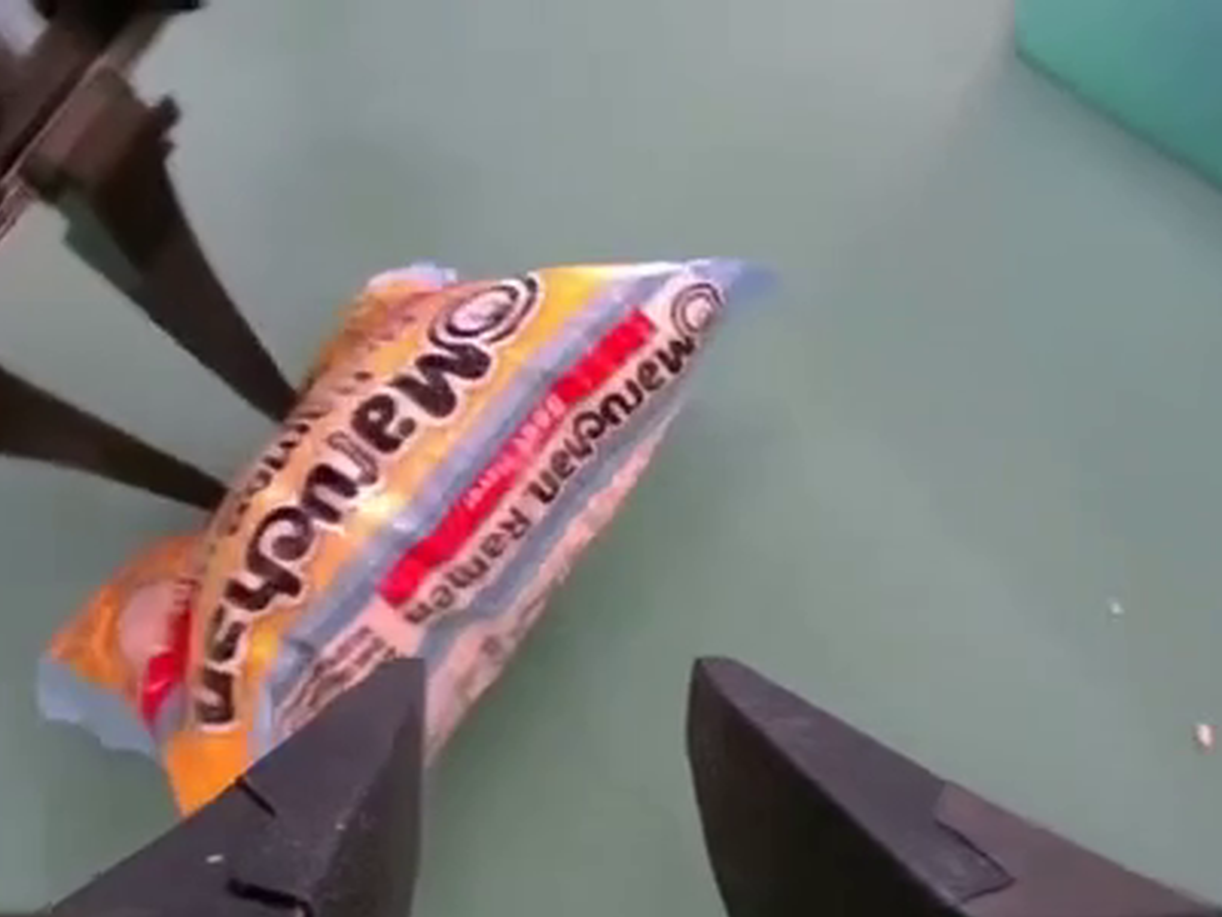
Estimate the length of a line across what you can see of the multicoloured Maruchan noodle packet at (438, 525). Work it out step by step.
Physical size ≈ 5.5 cm
Edge pixels: (303, 405), (537, 614)
Apparent size = √((537 - 303)² + (614 - 405)²) = 314 px
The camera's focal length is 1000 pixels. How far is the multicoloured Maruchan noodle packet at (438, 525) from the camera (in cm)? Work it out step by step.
Depth = focal length × physical size / apparent size = 1000 × 5.5 / 314 = 17.5 cm
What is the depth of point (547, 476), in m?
0.166
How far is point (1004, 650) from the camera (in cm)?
18.4
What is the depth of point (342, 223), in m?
0.298
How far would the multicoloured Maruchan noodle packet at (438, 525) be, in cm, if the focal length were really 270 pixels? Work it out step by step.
Depth = focal length × physical size / apparent size = 270 × 5.5 / 314 = 4.7 cm
